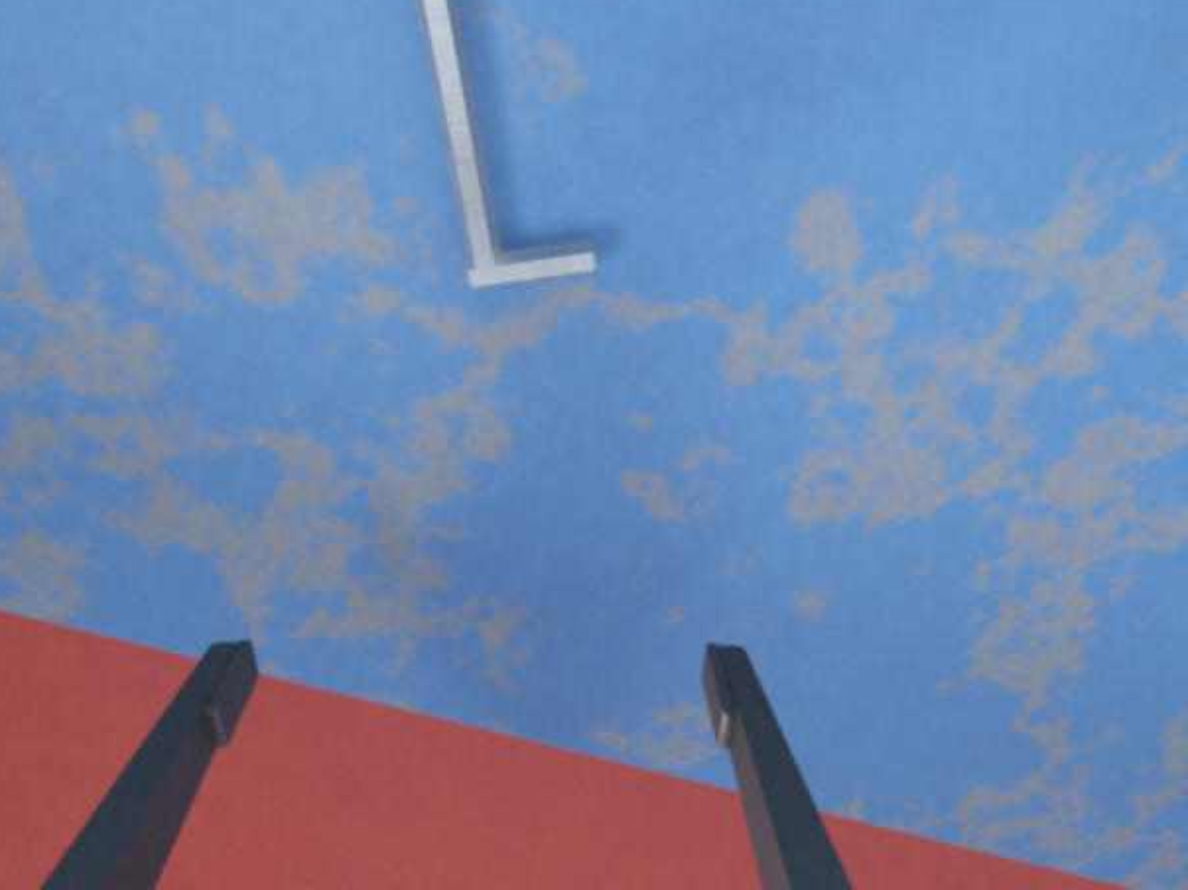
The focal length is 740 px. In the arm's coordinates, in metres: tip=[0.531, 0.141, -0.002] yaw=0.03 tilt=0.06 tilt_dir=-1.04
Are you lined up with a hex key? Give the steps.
Hex key: at (469, 138)
Where the gripper would land: (499, 384)
Gap right in the image: about -0.005 m
Gap up in the image: about 0.067 m
Image right, in the arm's axes = (cos(yaw), sin(yaw)) = (cos(0.03), sin(0.03)) = (1.000, 0.030)
Image up, in the arm's axes = (-sin(yaw), cos(yaw)) = (-0.030, 1.000)
Move = gap right * image right + gap up * image up = -0.005 * (1.000, 0.030) + 0.067 * (-0.030, 1.000) = (-0.007, 0.067) m
New position = tip + move = (0.531, 0.141) + (-0.007, 0.067) = (0.524, 0.208) m
Distance to move = sqrt((-0.007)^2 + 0.067^2) = 0.067 m
Lined up (within 0.02 m)? 0.067 >= 0.02, so no
